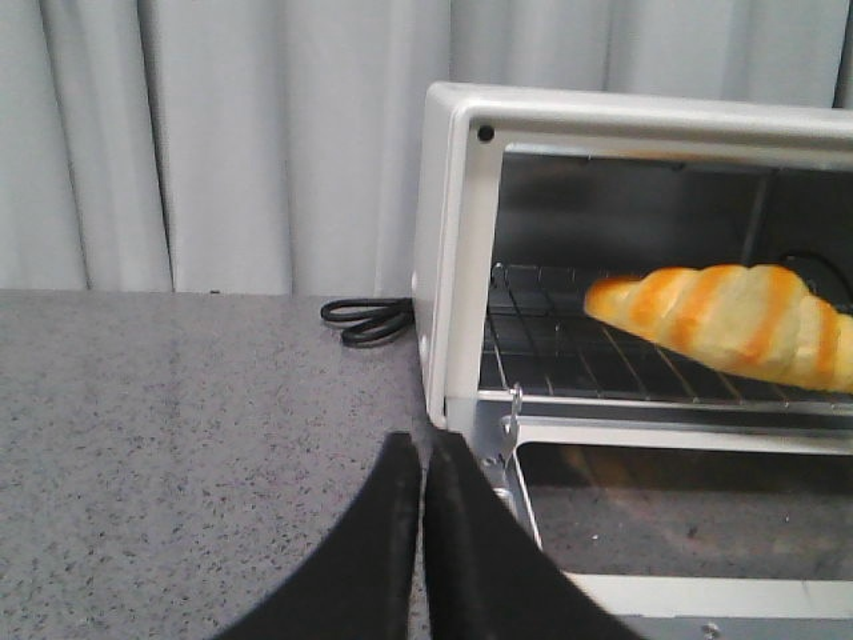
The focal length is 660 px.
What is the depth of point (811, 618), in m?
0.244
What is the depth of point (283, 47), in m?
0.564
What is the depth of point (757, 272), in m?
0.346
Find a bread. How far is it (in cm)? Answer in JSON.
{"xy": [753, 323], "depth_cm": 32.4}
